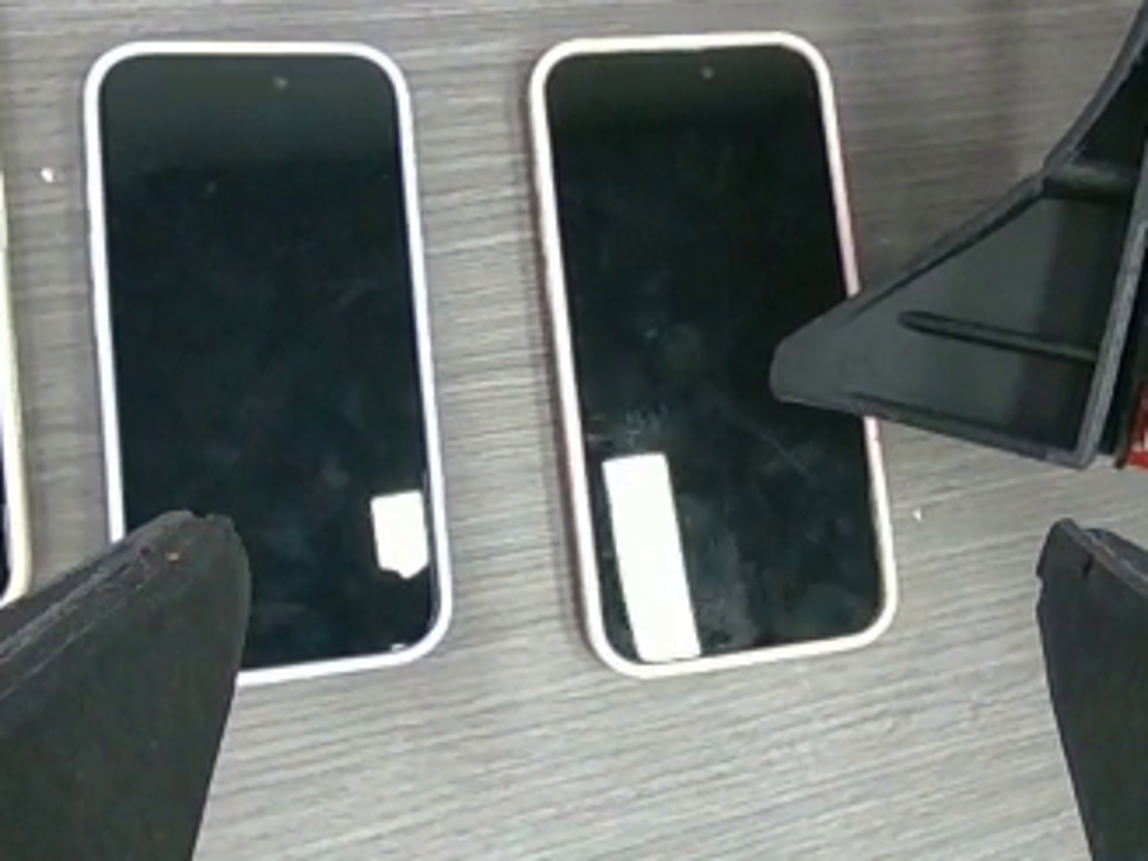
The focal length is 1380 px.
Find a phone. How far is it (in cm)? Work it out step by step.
Location: (733, 544)
Edges: (678, 41), (746, 664)
Apparent span = √((746 - 678)² + (664 - 41)²) = 627 px
Actual span ≈ 16.5 cm
Distance from the camera = focal length · actual span / apparent span = 1380 · 16.5 / 627 = 36.3 cm
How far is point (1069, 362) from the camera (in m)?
0.302
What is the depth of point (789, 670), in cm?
36.6
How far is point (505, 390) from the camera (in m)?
0.350
